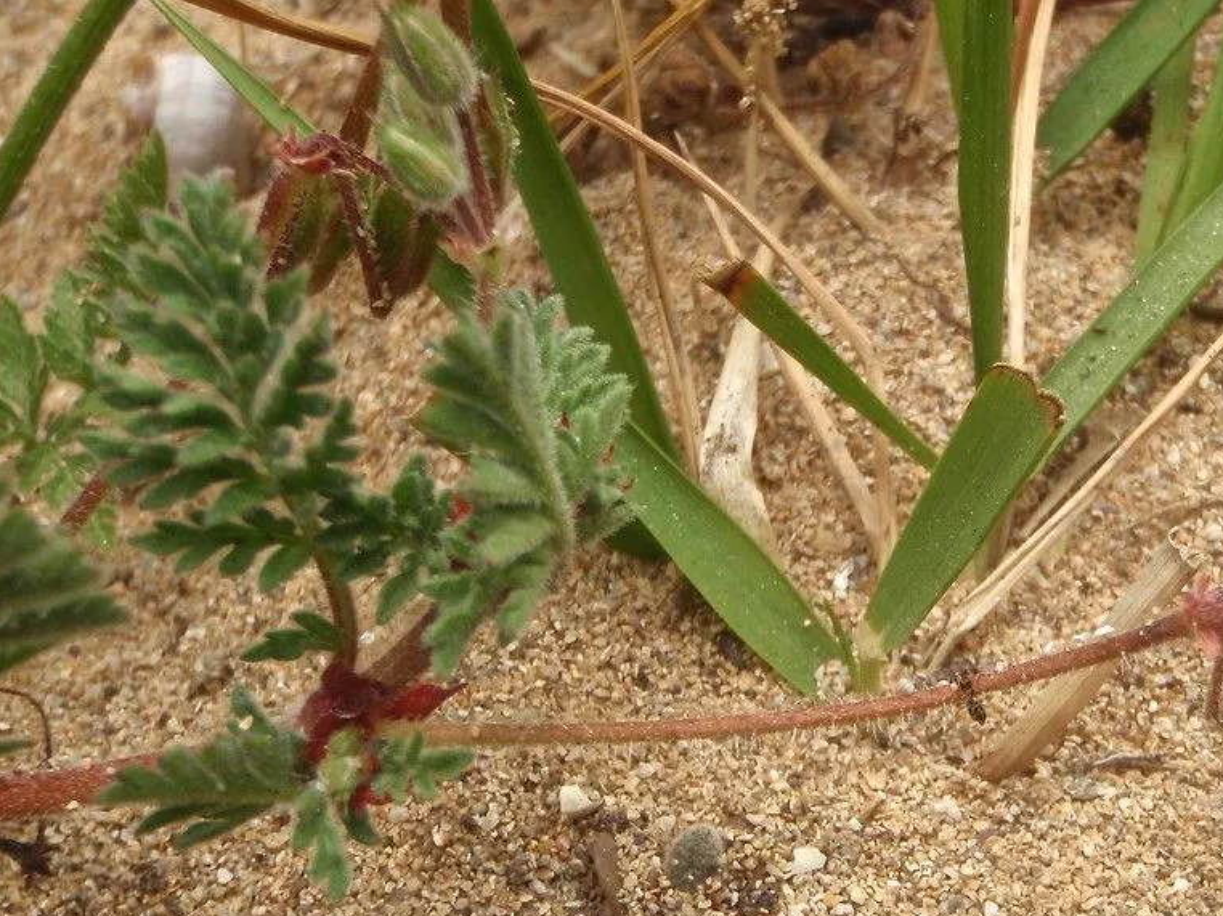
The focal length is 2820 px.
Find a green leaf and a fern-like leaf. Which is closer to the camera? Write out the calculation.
Green leaf: pixel (565, 222), depth ≈ 19.1 cm
Fern-like leaf: pixel (520, 461), depth ≈ 15.8 cm
Depths: 15.8 < 19.1
Closer to the camera: fern-like leaf
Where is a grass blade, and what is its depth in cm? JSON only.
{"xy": [960, 504], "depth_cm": 18.7}
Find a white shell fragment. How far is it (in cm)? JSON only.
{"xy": [198, 119], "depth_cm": 22.9}
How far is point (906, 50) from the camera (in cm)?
22.6
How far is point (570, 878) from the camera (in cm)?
18.2
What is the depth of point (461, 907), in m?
0.180
